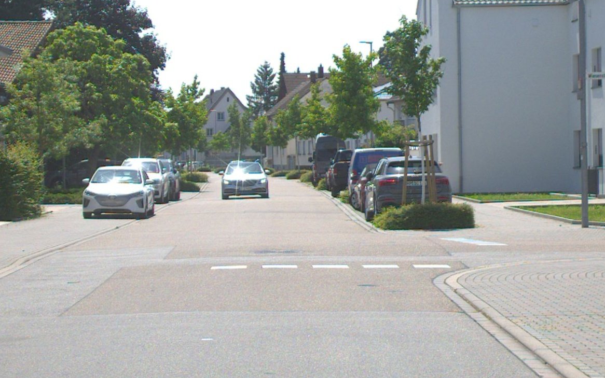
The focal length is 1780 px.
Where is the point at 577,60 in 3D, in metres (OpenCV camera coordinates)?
(10.60, -4.93, 68.46)

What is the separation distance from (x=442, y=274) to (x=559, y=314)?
5.54 meters

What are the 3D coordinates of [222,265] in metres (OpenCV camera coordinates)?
(-1.10, 1.05, 24.50)

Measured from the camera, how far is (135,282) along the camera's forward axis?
22.3m

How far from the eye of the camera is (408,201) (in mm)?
38438

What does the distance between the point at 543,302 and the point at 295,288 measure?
337cm

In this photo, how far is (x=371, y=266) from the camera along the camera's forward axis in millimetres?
24069

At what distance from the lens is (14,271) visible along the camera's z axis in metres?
25.2

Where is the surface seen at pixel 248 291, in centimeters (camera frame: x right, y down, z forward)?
(-61, 116, 2017)

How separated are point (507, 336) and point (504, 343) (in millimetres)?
556

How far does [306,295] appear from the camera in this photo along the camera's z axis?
19526mm

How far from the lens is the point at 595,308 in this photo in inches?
697

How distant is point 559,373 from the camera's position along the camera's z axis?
12.8 m

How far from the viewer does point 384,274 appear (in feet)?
74.4

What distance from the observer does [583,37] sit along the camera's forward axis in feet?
225
